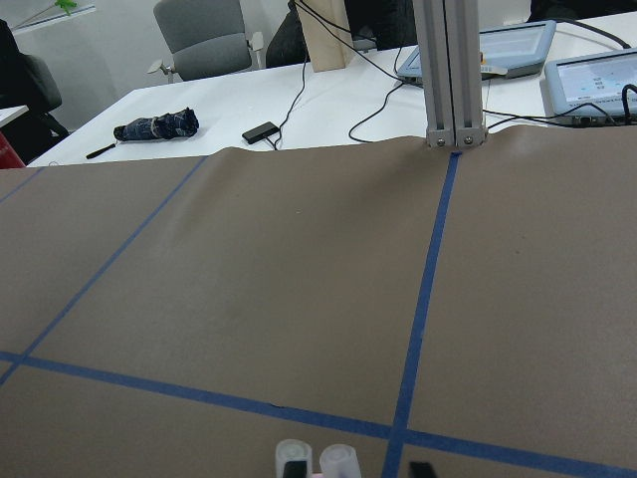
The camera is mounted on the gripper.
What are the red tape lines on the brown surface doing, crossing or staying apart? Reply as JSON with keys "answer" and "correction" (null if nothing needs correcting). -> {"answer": "crossing", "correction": "The tape lines are blue, not red."}
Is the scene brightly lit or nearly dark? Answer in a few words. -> Fairly brightly lit
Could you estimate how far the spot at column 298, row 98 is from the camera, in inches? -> 44.7 in
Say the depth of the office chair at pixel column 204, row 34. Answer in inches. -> 95.6 in
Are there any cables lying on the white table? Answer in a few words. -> Yes, several black cables
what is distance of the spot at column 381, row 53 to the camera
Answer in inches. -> 48.2 in
